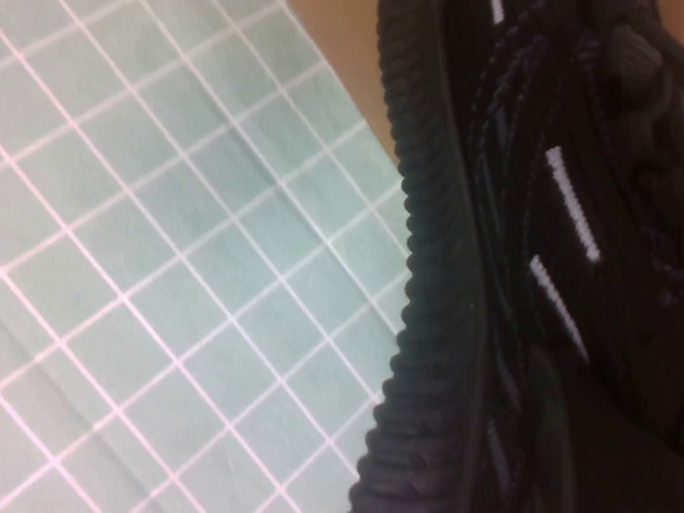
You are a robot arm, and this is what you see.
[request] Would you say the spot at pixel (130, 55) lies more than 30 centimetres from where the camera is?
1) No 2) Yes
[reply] 2
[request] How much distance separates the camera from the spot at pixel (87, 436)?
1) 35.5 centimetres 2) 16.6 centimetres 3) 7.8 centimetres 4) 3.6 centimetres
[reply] 1
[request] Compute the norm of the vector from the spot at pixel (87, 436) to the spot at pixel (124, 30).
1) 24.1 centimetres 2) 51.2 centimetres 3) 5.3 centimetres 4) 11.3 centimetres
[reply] 1
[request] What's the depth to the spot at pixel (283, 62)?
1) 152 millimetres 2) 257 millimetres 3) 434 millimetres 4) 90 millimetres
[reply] 3
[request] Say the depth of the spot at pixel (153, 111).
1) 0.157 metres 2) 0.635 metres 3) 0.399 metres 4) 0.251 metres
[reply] 3
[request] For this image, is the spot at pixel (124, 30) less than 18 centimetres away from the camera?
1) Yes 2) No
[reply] 2
